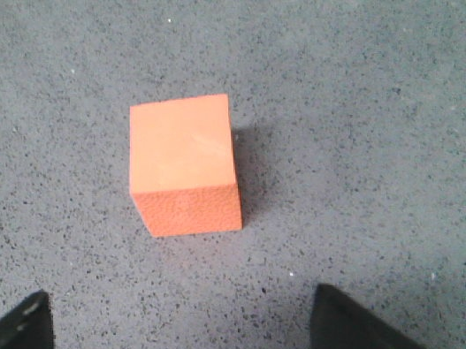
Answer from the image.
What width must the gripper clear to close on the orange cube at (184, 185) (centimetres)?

about 5.7 centimetres

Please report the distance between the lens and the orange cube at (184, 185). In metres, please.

about 0.232 metres

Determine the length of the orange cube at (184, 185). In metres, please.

about 0.083 metres

